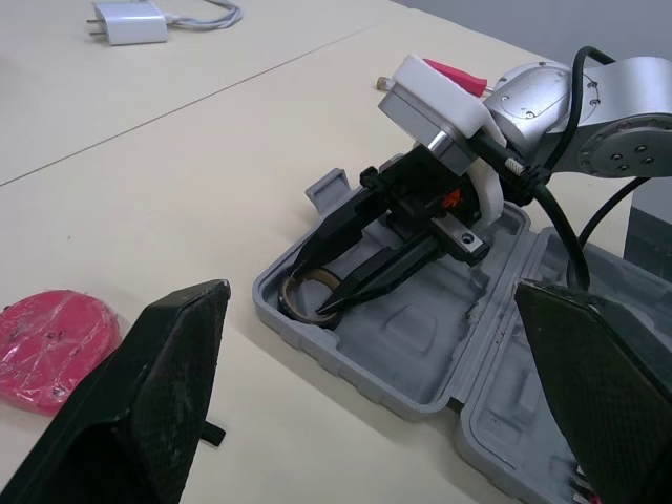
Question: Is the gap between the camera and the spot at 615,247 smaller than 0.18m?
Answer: nope

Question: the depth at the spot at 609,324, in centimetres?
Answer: 6.9cm

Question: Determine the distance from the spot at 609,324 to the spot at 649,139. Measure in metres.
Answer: 0.198m

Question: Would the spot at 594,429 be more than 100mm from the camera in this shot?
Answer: nope

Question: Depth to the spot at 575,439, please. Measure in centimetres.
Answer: 7.8cm

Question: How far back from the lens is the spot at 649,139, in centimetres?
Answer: 21.3cm

